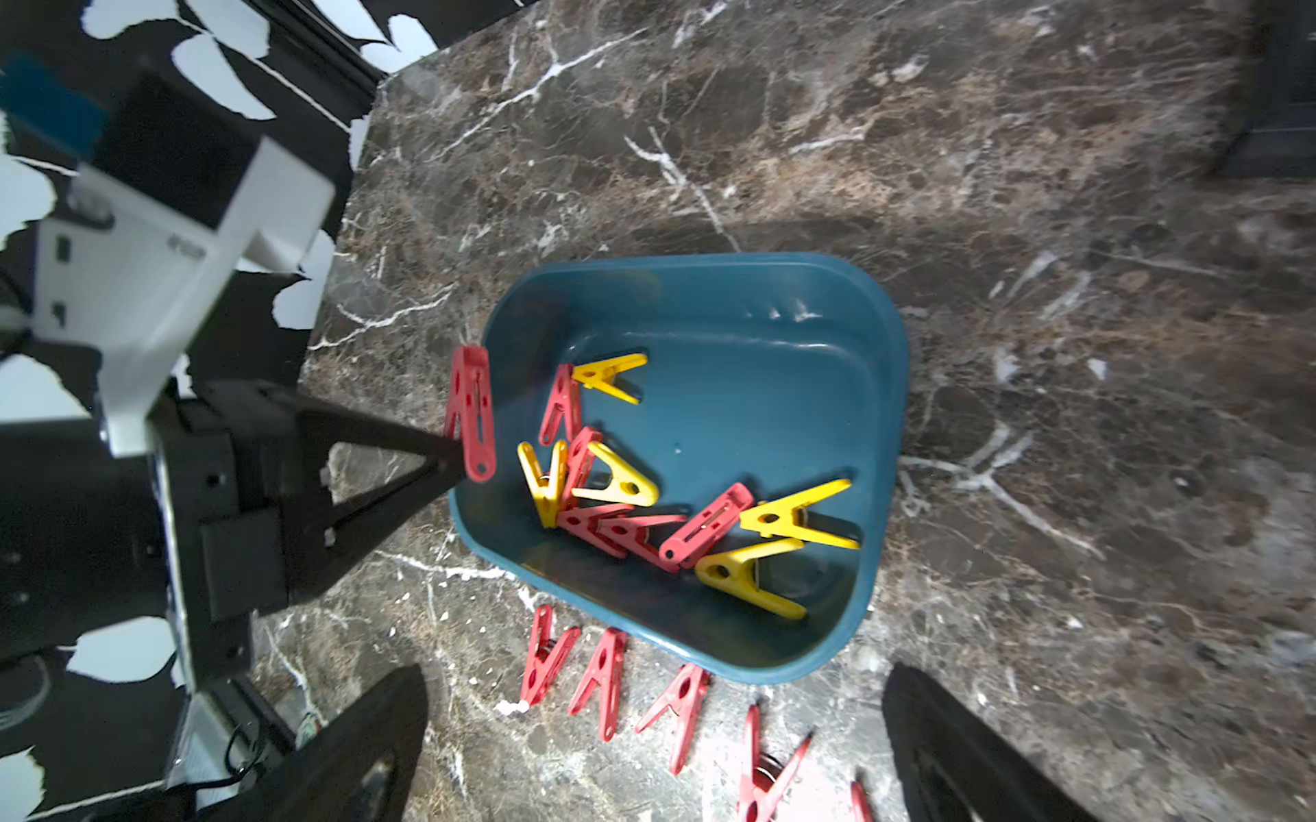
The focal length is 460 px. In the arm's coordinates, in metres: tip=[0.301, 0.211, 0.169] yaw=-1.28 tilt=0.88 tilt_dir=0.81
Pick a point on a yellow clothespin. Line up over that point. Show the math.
Yellow clothespin: pixel (774, 518)
Going straight down, the gripper lands at: (814, 617)
Error right in the image ≈ -0.018 m
Error up in the image ≈ 0.043 m
Image right, in the arm's axes = (cos(yaw), sin(yaw)) = (cos(-1.28), sin(-1.28)) = (0.287, -0.958)
Image up, in the arm's axes = (-sin(yaw), cos(yaw)) = (0.958, 0.287)
Move = error right * image right + error up * image up = -0.018 * (0.287, -0.958) + 0.043 * (0.958, 0.287) = (0.036, 0.030) m
Target = tip + move = (0.301, 0.211) + (0.036, 0.030) = (0.337, 0.241) m
Distance to move = sqrt(0.036^2 + 0.030^2) = 0.047 m
Lined up to begin with (within 0.02 m)? 0.047 >= 0.02, so no
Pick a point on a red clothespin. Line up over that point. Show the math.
Red clothespin: pixel (683, 697)
Going straight down, the gripper lands at: (814, 617)
Error right in the image ≈ -0.073 m
Error up in the image ≈ -0.042 m
Image right, in the arm's axes = (cos(yaw), sin(yaw)) = (cos(-1.28), sin(-1.28)) = (0.287, -0.958)
Image up, in the arm's axes = (-sin(yaw), cos(yaw)) = (0.958, 0.287)
Move = error right * image right + error up * image up = -0.073 * (0.287, -0.958) + (-0.042) * (0.958, 0.287) = (-0.061, 0.058) m
Target = tip + move = (0.301, 0.211) + (-0.061, 0.058) = (0.240, 0.269) m
Distance to move = sqrt((-0.061)^2 + 0.058^2) = 0.084 m
Lined up to begin with (within 0.02 m)? 0.084 >= 0.02, so no
